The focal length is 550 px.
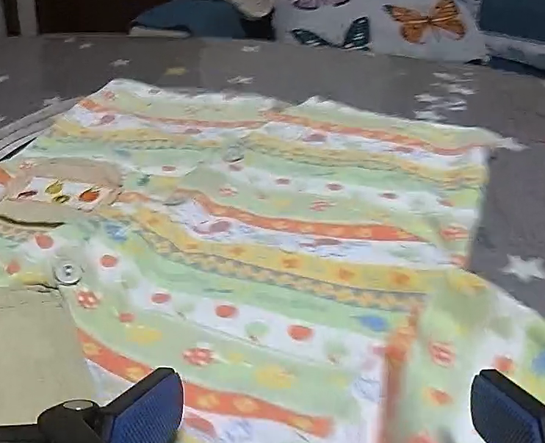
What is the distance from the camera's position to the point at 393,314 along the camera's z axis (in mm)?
223

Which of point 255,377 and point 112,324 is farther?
point 112,324

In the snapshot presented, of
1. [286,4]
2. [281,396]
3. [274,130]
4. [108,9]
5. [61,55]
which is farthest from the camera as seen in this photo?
[108,9]

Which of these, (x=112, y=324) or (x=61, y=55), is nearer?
(x=112, y=324)

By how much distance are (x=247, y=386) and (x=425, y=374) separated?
0.222ft

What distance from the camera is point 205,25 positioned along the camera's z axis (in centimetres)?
135.0

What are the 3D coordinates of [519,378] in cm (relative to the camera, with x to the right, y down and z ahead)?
(9.7, 6.2, 19.5)

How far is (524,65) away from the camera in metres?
1.646

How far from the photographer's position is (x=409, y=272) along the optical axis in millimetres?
241

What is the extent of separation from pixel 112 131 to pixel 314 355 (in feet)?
0.885

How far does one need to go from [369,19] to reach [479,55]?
342 millimetres

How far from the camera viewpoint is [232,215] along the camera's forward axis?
0.306 meters

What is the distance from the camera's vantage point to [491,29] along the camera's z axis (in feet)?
5.449

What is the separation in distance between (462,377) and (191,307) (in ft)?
0.386

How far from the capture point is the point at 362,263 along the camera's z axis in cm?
25.5

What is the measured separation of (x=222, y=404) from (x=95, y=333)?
64 millimetres

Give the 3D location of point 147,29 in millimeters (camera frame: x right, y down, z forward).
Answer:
(-322, -484, 1301)

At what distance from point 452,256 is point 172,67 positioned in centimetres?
38.5

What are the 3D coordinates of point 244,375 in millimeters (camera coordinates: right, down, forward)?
(-11, 58, 201)

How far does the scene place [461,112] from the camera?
0.445 metres

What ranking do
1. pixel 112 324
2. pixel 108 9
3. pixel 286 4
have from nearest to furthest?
pixel 112 324
pixel 286 4
pixel 108 9

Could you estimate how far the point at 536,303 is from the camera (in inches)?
9.46

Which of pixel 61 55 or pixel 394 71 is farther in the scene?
pixel 61 55
